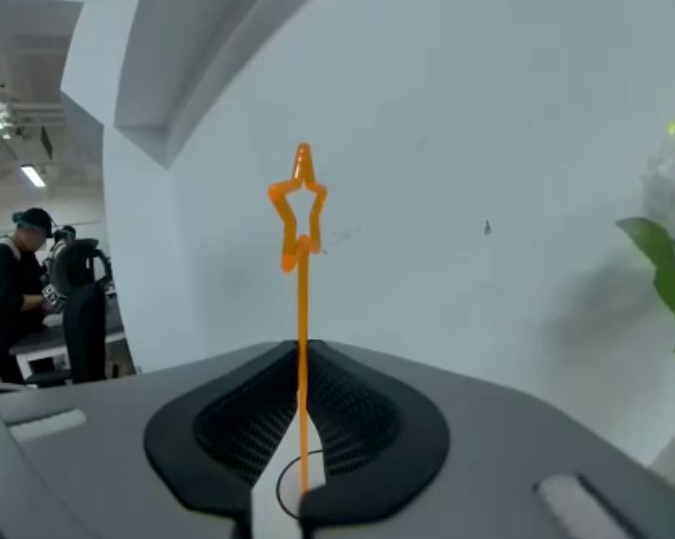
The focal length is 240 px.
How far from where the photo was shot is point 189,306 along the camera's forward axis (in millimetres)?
637

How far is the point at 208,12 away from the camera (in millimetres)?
225

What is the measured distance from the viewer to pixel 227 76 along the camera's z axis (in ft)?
0.949

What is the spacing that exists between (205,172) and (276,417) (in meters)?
0.459

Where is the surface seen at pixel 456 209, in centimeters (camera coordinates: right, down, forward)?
(8.5, -3.9, 16.3)

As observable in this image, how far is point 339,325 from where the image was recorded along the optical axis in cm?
26.3

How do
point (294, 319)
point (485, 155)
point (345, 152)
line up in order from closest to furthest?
1. point (485, 155)
2. point (345, 152)
3. point (294, 319)

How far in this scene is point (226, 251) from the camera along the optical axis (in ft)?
1.316

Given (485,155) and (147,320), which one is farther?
(147,320)

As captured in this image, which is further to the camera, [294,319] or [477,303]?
[294,319]

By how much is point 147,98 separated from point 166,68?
132 mm

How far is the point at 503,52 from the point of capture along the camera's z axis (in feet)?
0.348

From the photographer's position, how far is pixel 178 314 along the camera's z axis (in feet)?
2.009

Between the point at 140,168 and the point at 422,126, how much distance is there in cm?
74.6

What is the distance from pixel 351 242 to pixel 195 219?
1.385 feet

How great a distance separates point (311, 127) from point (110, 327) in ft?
4.756

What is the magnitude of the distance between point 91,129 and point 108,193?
10.94 inches

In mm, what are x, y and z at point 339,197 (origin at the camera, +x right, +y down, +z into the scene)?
(2, -68, 223)

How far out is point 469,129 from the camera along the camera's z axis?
0.140m

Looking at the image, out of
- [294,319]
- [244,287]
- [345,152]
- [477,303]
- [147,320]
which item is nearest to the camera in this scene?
[477,303]

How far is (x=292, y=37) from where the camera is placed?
0.197m

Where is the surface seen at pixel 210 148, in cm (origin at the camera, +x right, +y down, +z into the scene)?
(-23.2, -21.8, 37.0)
